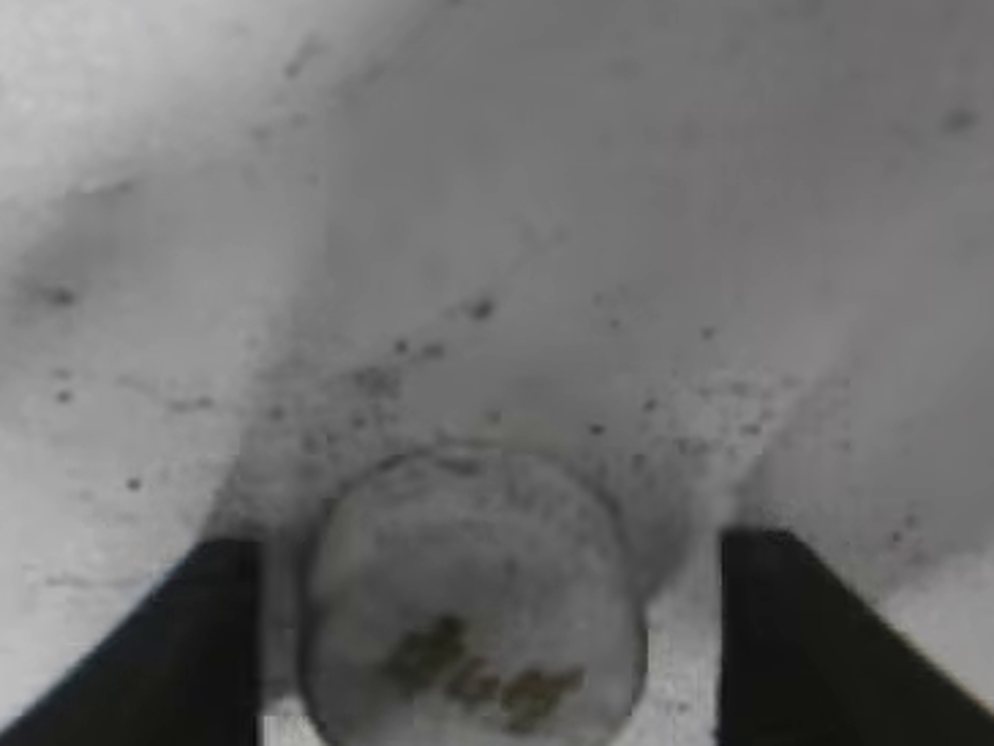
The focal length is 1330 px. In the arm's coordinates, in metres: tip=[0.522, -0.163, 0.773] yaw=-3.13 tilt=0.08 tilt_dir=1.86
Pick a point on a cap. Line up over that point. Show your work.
Cap: at (469, 624)
Going straight down, the gripper lands at: (494, 641)
Offset right in the image ≈ -0.003 m
Offset up in the image ≈ 0.013 m
Image right, in the arm's axes = (cos(yaw), sin(yaw)) = (cos(-3.13), sin(-3.13)) = (-1.000, -0.012)
Image up, in the arm's axes = (-sin(yaw), cos(yaw)) = (0.012, -1.000)
Move = offset right × image right + offset up × image up = -0.003 × (-1.000, -0.012) + 0.013 × (0.012, -1.000) = (0.003, -0.013) m
New position = tip + move = (0.522, -0.163) + (0.003, -0.013) = (0.525, -0.176) m
Distance to move = √(0.003² + (-0.013)²) = 0.013 m
Lined up to begin with (within 0.02 m)? 0.013 < 0.02, so yes
